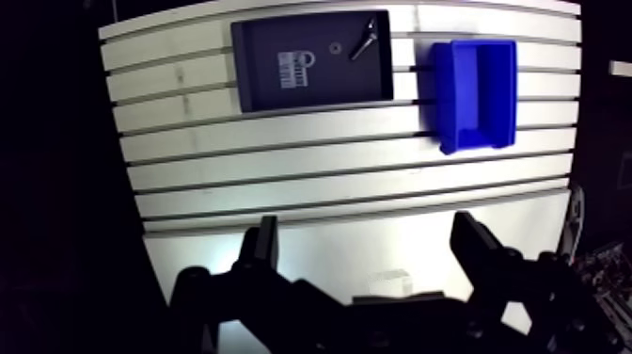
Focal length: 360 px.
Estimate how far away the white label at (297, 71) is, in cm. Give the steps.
Real size: about 5.0 cm
Endpoints: (295, 51), (299, 87)
Apparent size = sqrt((299 - 295)^2 + (87 - 51)^2) = 36 px
Distance = focal length * real size / apparent size = 360 * 5.0 / 36 = 50.0 cm
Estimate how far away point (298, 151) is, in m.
0.53
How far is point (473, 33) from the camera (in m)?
0.47
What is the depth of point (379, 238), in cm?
58.2
